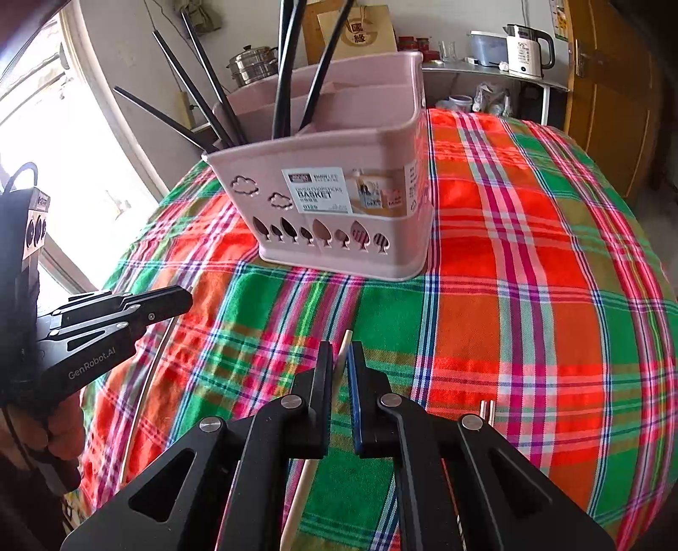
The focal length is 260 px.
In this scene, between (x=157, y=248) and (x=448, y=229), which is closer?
(x=448, y=229)

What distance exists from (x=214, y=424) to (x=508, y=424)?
0.144 metres

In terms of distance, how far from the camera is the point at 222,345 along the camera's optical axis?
0.602 feet

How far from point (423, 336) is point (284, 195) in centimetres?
12.5

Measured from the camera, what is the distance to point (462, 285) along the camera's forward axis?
6.50 inches

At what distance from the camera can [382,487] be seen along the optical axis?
10.7 cm

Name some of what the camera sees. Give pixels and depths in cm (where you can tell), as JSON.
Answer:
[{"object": "kettle", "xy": [526, 49]}, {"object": "pink chopstick basket", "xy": [339, 204], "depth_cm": 15.0}]

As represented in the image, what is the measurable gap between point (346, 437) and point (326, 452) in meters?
0.072

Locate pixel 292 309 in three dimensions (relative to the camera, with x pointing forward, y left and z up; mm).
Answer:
(189, 33, -18)

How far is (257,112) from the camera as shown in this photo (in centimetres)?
15.7

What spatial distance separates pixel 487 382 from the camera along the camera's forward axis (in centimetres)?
12.5

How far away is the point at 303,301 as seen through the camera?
19.0 cm

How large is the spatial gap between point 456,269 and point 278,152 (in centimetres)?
14.0

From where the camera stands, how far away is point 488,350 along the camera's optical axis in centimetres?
13.5

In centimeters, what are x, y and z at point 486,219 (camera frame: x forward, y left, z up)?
(19.4, -12.9, 5.6)

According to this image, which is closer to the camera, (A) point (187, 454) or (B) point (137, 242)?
(A) point (187, 454)

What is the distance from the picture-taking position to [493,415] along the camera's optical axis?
0.370 feet
